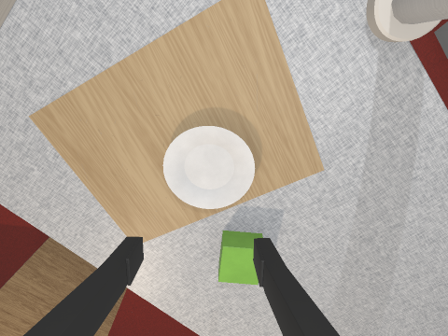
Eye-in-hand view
measured depth of the plate at (208,167)	0.394 m
lens-to-box at (237,258) distance	0.425 m
est. distance the plate at (208,167) to the box at (237,258)	0.168 m
